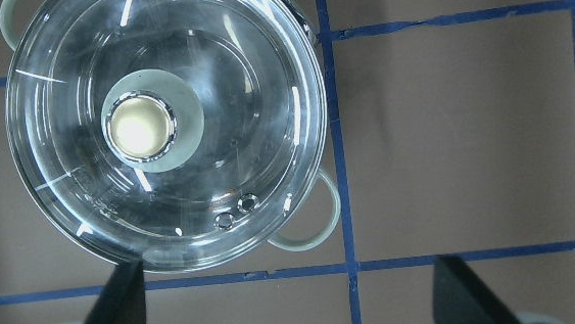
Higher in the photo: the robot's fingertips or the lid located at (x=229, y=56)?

The lid located at (x=229, y=56).

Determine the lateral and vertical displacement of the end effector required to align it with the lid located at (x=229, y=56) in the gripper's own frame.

Left by 0.029 m and up by 0.070 m.

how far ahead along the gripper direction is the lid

0.213 m.

